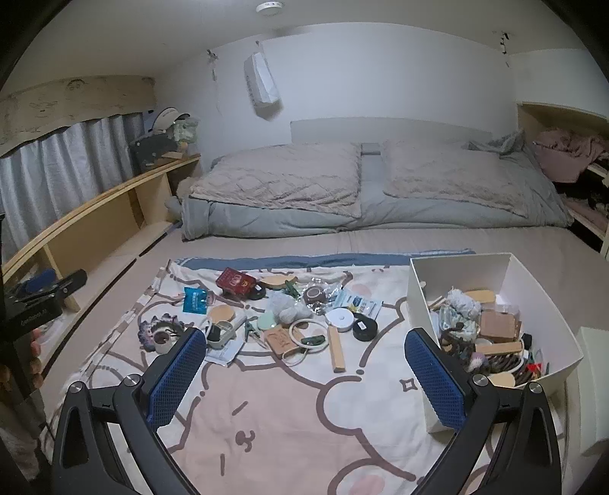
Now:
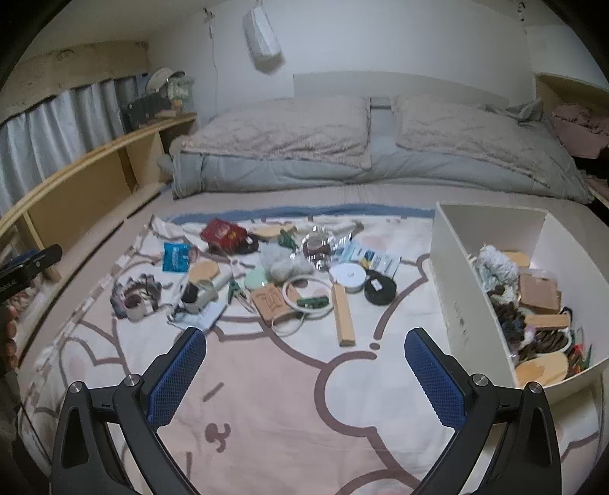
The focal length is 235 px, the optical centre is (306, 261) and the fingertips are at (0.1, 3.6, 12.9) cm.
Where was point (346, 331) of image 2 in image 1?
[338, 361]
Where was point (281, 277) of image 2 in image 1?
[287, 321]
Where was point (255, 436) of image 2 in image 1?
[274, 437]
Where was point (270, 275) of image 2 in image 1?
[278, 319]
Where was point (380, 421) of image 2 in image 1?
[364, 424]
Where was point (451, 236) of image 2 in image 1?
[418, 288]
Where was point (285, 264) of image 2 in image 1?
[291, 310]
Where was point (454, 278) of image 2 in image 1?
[422, 319]
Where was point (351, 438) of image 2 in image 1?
[344, 436]
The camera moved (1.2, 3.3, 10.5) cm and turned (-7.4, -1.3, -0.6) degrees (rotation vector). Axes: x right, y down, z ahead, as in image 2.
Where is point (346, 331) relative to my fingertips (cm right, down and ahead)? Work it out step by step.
Match in image 1: (338, 361)
Lens distortion: small
Corrected for the turn = (338, 361) rotated by (7.4, 1.3, 0.6) degrees = (341, 327)
Parallax in x = 341 - 346 = -5 px, too small to triangulate
Depth by eye ≈ 28.3 cm
Right of the camera ≈ 5.0 cm
Down from the camera ≈ 8.8 cm
From the fingertips = (right, down, depth) - fingertips = (5.0, 8.8, 28.3) - (0.1, 3.6, 12.9) = (4.9, 5.2, 15.4) cm
Would the fingertips close on that exact spot? no
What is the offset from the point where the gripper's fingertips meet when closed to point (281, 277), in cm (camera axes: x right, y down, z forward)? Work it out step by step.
Match in image 1: (287, 321)
Lens distortion: too large to triangulate
Depth by eye ≈ 35.4 cm
Right of the camera = (x - centre x) * depth / focal length = (281 - 306) * 35.4 / 235 = -3.8 cm
Down from the camera = (y - centre y) * depth / focal length = (277 - 261) * 35.4 / 235 = 2.4 cm
From the fingertips = (right, down, depth) - fingertips = (-3.8, 2.4, 35.4) - (0.1, 3.6, 12.9) = (-3.9, -1.2, 22.5) cm
Would the fingertips close on that exact spot? no
